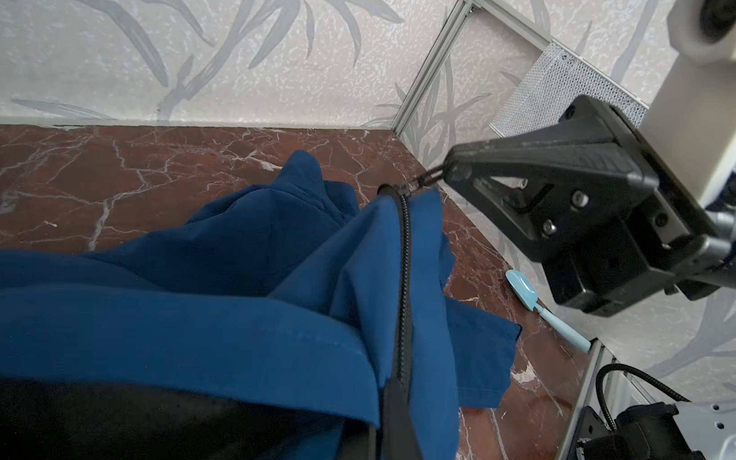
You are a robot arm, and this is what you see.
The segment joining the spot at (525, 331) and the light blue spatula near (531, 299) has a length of 3.1 inches.
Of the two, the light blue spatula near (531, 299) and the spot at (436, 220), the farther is the light blue spatula near (531, 299).
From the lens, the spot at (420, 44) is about 29.7 inches away.
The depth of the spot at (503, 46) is 27.3 inches.
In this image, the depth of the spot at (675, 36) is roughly 4.6 inches.
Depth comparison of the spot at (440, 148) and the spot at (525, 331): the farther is the spot at (440, 148).
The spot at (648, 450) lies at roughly 13.7 inches from the camera.
